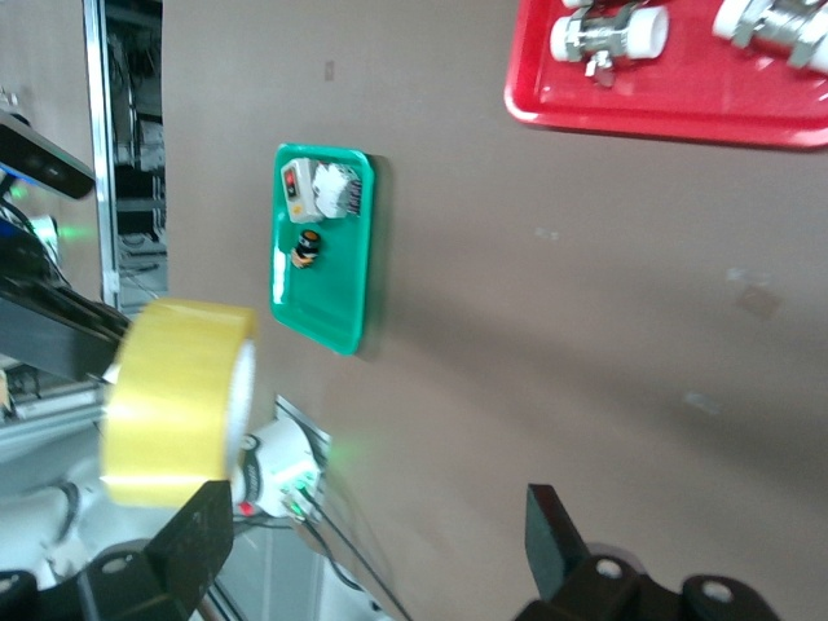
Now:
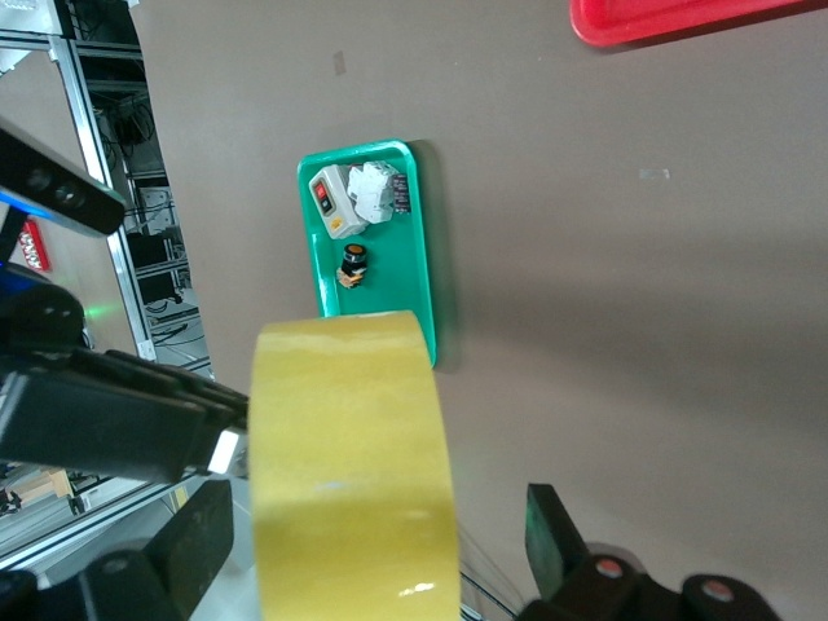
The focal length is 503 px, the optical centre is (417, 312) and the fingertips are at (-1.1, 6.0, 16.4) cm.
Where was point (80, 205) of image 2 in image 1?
[62, 180]
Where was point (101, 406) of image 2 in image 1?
[44, 326]
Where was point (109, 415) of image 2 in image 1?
[48, 330]
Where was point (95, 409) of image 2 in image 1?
[40, 324]
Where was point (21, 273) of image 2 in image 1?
[8, 220]
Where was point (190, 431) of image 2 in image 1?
[96, 352]
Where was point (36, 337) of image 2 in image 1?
[10, 266]
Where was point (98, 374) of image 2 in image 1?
[47, 303]
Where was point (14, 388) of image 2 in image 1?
out of view
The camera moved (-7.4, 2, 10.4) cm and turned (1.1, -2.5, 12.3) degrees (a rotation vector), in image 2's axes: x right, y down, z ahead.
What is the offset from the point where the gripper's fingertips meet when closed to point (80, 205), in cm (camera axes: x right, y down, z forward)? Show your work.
Match in image 1: (62, 180)
Lens distortion: small
With the camera's turn undone = (62, 180) rotated by (-1.1, 2.5, -12.3) degrees = (77, 268)
Disparity in y = 268 - 205 = 63 px
Pixels from centre = 268 - 312 = -44 px
Depth = (focal length · move down - pixels from centre · move ahead) / disparity = (503 · 2 - (-44) · 10.4) / 63 = (1006 - (-457.6)) / 63 = 1463.6 / 63 = 23.2 cm
Right of the camera ≈ -15.7 cm
Down from the camera ≈ -5.1 cm
Offset = (right, down, depth) - fingertips = (-15.7, -5.1, 23.2) - (-1.1, 6.0, 16.4) = (-14.6, -11.1, 6.8) cm
Between the fingers? no
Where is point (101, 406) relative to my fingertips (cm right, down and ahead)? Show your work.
Match in image 1: (44, 326)
Lens distortion: small, but the point shifts too little to triangulate reliably
Depth by eye ≈ 16.3 cm
Right of the camera ≈ -10.4 cm
Down from the camera ≈ 3.1 cm
Offset = (right, down, depth) - fingertips = (-10.4, 3.1, 16.3) - (-1.1, 6.0, 16.4) = (-9.3, -2.9, -0.1) cm
Between the fingers? no
